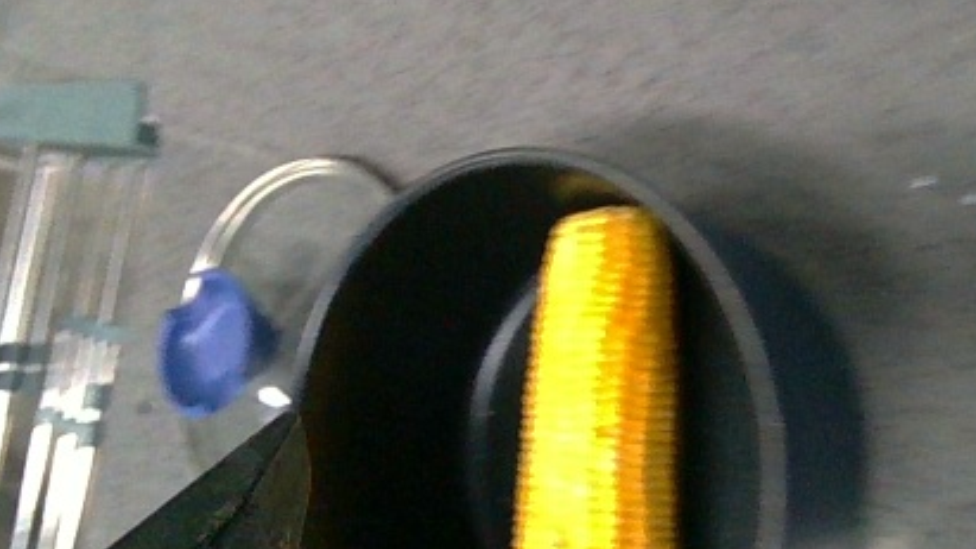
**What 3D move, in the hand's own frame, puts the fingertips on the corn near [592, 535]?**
left: 1.0 centimetres / down: 14.2 centimetres / forward: 11.3 centimetres

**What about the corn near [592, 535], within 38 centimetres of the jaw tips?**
yes

